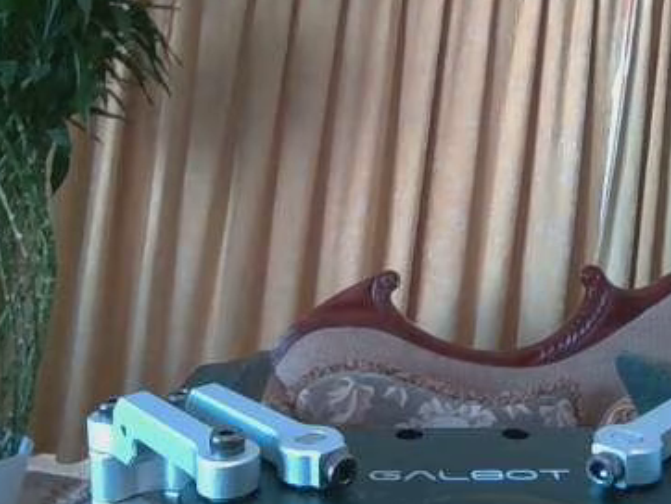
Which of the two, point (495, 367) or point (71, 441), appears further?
point (71, 441)

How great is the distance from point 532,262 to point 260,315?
0.971 m

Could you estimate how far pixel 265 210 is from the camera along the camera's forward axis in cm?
260.3

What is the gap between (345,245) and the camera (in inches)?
100.40

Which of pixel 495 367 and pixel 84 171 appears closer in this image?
pixel 495 367

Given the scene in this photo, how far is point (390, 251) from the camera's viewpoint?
254.6 centimetres

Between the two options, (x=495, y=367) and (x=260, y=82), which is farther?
(x=260, y=82)

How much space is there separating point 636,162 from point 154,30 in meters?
1.623

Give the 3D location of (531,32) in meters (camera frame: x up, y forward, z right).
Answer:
(0.765, 2.444, 0.681)

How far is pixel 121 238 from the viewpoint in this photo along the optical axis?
2642mm

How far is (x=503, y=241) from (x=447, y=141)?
1.302 ft

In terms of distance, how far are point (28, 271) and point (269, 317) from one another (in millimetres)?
884

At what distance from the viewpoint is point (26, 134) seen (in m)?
1.941

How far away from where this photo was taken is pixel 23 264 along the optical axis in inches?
76.90

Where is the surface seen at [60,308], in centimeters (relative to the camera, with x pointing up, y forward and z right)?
(-18.8, 261.4, -93.2)

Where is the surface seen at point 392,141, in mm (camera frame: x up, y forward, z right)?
(387, 2535, 200)

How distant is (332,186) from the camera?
8.429 ft

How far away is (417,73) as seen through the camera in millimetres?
2496

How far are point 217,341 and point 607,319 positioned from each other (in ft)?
4.405

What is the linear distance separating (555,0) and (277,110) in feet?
3.438

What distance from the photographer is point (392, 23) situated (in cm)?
250.6
